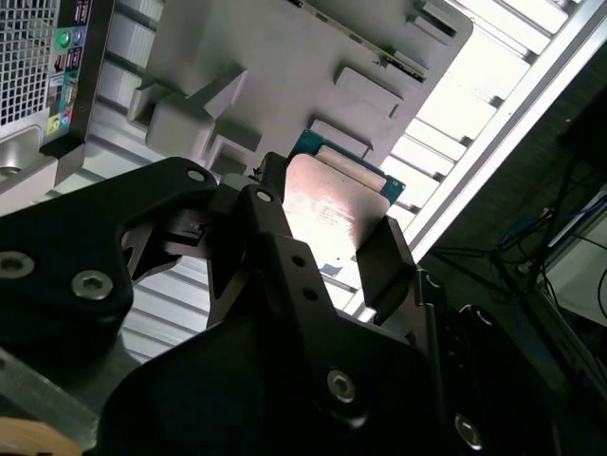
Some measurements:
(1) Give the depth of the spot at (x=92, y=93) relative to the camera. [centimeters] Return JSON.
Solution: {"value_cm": 31.1}
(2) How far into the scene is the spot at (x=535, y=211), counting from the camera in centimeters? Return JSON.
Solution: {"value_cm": 130.8}
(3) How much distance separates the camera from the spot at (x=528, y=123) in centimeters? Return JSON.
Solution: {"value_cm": 32.5}
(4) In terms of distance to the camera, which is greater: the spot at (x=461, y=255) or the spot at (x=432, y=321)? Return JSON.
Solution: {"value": "spot at (x=461, y=255)"}
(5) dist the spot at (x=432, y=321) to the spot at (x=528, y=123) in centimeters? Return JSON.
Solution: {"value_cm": 30.4}
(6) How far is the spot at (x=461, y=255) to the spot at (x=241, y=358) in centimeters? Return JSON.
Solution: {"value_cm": 142.1}
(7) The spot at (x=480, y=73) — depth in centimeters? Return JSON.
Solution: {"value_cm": 30.6}
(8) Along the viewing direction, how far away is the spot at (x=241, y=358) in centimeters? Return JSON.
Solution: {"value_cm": 6.9}
